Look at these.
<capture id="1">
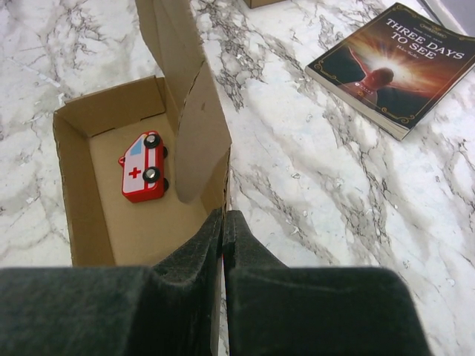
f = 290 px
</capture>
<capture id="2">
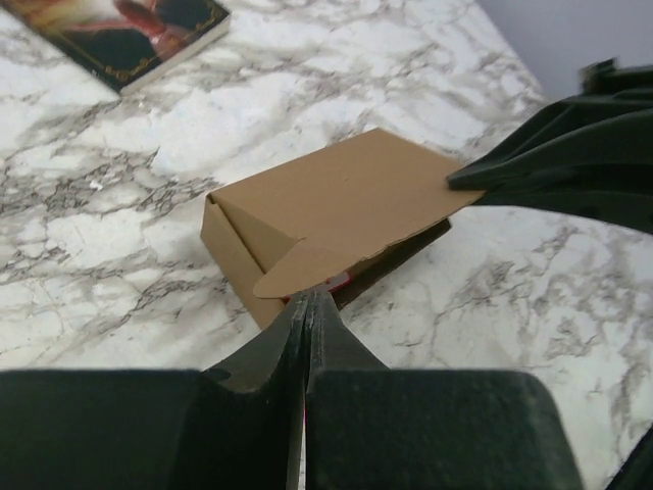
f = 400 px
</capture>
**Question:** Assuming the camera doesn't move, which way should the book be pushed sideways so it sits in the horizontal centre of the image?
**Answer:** right

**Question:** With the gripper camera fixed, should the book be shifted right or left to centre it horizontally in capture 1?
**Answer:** left

